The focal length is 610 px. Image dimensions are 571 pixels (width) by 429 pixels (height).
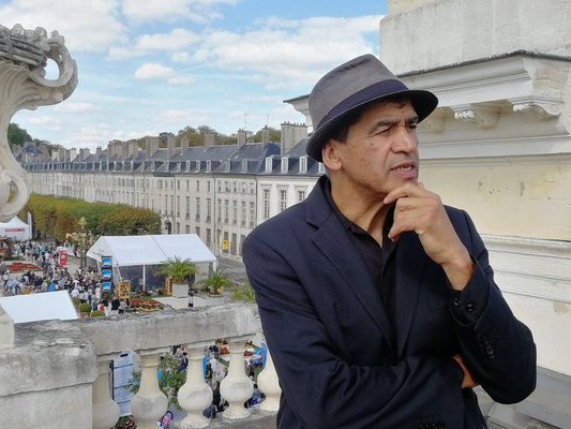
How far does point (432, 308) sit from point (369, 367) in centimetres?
25

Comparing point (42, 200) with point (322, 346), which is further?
point (42, 200)

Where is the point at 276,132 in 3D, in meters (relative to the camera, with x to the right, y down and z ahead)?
(-0.88, -8.37, 62.37)

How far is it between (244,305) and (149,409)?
792 mm

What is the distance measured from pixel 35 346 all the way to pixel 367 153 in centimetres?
168

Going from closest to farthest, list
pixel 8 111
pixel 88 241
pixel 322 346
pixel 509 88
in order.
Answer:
1. pixel 322 346
2. pixel 8 111
3. pixel 509 88
4. pixel 88 241

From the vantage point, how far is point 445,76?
3.75 m

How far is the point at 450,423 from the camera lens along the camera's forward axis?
1697 millimetres

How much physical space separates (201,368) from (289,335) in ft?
5.95

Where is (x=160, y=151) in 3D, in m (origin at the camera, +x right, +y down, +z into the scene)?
(-14.44, -7.22, 70.34)

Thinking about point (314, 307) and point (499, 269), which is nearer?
point (314, 307)

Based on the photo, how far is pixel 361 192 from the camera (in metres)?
1.85

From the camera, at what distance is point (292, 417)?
1824mm

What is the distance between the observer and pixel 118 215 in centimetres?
5599

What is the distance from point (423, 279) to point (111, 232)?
184 ft

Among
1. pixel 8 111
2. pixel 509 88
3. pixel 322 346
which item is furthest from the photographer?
pixel 509 88

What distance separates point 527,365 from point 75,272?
141 ft

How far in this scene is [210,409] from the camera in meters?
4.90

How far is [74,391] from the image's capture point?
8.48 feet

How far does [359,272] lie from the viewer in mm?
1765

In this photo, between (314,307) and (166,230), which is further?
(166,230)

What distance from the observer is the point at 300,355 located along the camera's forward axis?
1.70 meters

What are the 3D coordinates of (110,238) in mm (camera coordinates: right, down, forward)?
(-8667, 1196, 30290)
